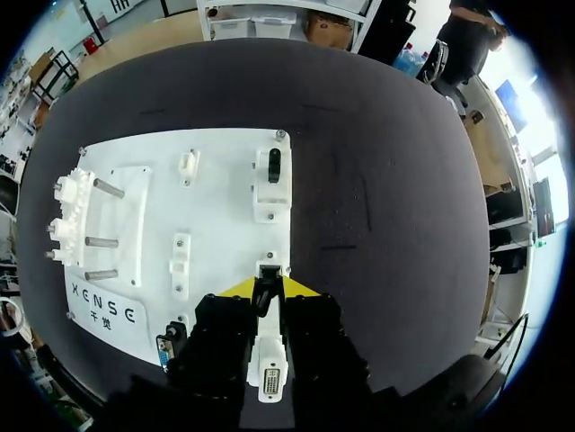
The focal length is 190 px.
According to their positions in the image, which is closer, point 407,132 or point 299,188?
point 299,188

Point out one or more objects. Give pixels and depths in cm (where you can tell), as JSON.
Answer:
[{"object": "white multi-pin connector", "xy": [269, 371], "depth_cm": 8.5}, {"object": "white socket board", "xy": [225, 199], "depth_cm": 16.1}, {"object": "small dark plug", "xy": [264, 296]}]

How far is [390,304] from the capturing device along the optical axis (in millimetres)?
162

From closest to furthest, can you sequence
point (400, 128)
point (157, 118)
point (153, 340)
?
1. point (153, 340)
2. point (157, 118)
3. point (400, 128)

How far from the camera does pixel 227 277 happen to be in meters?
0.148

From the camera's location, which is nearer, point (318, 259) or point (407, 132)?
point (318, 259)

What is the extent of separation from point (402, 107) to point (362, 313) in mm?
298

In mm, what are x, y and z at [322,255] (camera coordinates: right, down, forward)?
(42, 41, 166)

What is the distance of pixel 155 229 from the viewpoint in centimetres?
14.9

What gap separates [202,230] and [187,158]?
6.6 centimetres

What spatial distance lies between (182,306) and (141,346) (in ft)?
0.274

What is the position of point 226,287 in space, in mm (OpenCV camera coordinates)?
(-42, 65, 146)

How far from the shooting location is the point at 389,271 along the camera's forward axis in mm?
169

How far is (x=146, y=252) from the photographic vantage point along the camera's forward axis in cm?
14.4

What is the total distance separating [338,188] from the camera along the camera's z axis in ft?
0.591

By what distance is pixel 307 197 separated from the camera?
0.175 m

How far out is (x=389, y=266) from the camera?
17.0 centimetres

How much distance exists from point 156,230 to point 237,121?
13.7 centimetres
